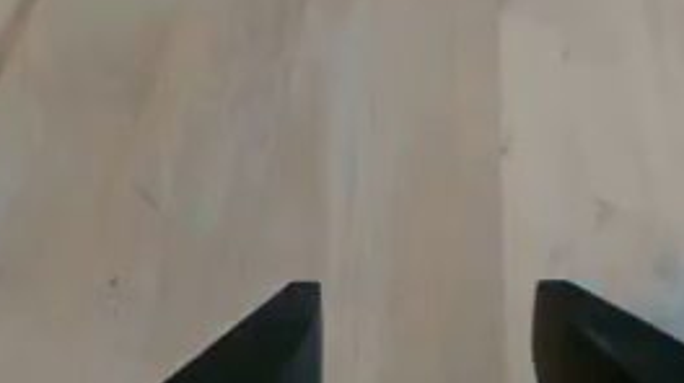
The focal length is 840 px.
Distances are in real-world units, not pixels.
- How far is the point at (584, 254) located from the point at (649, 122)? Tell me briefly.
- Around 10.4cm, point to point.
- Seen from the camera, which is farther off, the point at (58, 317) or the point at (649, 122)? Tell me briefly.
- The point at (649, 122), I'd say.
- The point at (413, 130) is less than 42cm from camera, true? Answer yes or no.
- Yes
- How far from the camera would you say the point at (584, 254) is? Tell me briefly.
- I'd say 33.2cm.
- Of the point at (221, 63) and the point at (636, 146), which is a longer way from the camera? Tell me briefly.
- The point at (636, 146) is deeper.
